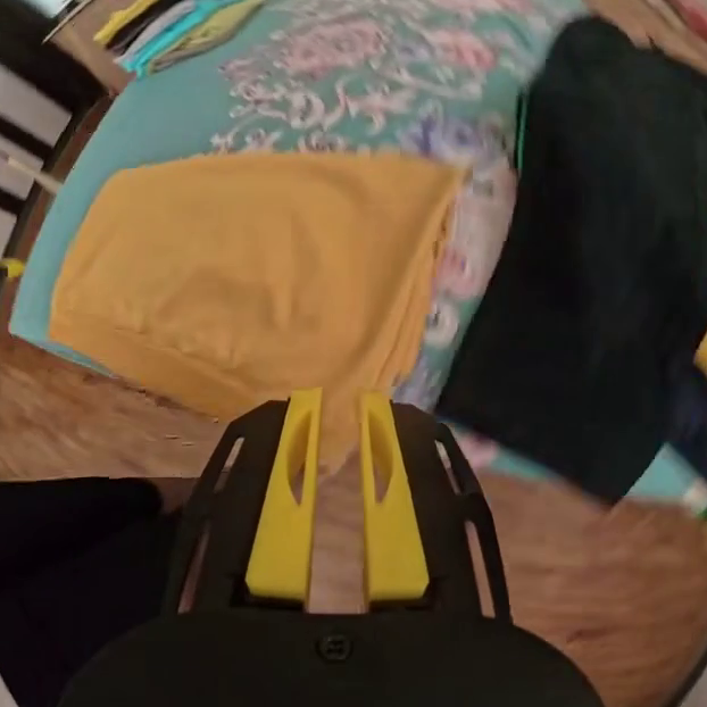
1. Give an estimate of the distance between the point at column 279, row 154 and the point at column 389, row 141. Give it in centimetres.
Approximately 13.6 centimetres.
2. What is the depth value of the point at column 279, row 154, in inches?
Approximately 14.2 inches.
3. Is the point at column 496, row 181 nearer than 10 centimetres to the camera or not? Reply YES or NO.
NO.
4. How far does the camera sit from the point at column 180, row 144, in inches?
Approximately 16.6 inches.
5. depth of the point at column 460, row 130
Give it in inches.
Approximately 13.0 inches.
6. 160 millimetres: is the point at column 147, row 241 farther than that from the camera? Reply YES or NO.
YES.
